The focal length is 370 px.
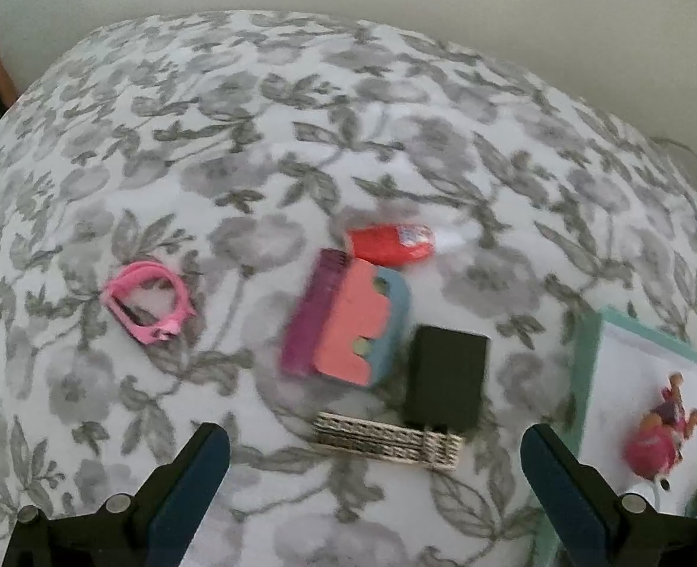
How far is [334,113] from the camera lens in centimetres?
29.6

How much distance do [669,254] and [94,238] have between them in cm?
51.2

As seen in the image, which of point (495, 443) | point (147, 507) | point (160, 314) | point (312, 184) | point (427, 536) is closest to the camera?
point (147, 507)

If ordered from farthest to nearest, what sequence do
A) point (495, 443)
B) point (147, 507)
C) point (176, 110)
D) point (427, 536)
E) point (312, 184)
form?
point (176, 110) → point (312, 184) → point (495, 443) → point (427, 536) → point (147, 507)

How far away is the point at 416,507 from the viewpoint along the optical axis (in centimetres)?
17.5

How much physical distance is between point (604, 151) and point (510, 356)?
0.861 feet

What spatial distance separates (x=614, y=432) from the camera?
0.606 feet

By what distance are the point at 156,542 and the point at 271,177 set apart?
25.0cm

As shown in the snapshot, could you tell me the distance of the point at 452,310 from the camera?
0.224 m

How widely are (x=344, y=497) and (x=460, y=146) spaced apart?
27.4 cm

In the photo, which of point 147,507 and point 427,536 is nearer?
point 147,507

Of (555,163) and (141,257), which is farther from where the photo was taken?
(555,163)

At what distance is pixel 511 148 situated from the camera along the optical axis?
0.284 m

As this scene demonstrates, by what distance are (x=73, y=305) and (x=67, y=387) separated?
6.4 cm

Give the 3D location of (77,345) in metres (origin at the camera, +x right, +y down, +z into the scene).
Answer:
(-0.202, 0.038, 0.213)

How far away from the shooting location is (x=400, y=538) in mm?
168

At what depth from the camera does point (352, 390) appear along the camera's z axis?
0.670ft

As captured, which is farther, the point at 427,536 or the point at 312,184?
the point at 312,184

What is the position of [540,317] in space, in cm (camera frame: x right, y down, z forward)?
(12.9, 2.0, 22.1)

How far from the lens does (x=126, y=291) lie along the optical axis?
0.227 metres

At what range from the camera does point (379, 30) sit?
1.208 ft

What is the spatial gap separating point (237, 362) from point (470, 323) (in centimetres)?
14.7

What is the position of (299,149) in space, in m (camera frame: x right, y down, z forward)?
(-0.039, -0.106, 0.274)
